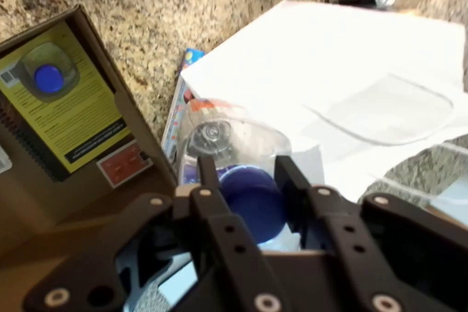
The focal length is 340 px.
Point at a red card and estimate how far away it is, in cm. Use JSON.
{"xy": [125, 162], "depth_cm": 64.3}
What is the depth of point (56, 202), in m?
0.64
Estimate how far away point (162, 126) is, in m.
0.67
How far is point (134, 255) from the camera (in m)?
0.10
